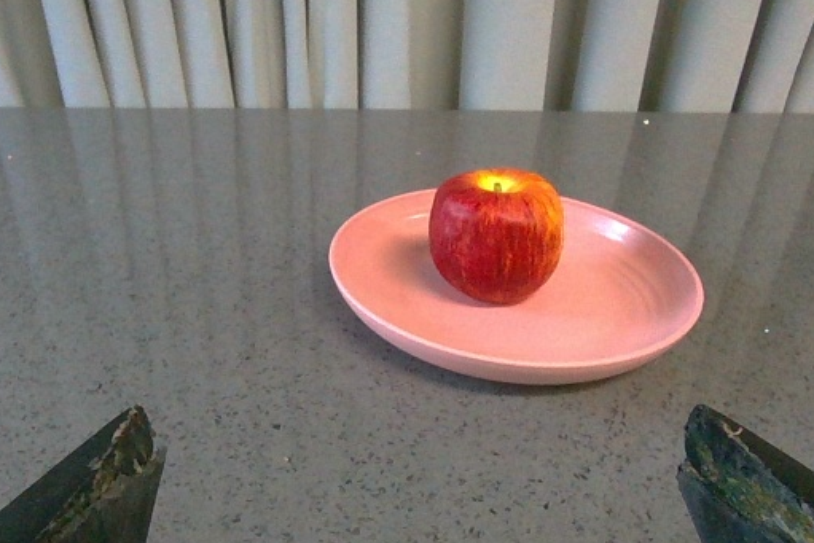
Input: What distance separates the apple from the camera? Report lengths in millimeters.
Output: 310 mm
Input: What's the distance from my viewpoint to the plate? Report lengths in millimeters.
Output: 326 mm
Input: Find the true width of the apple. Report lengths in millimeters.
Output: 68 mm
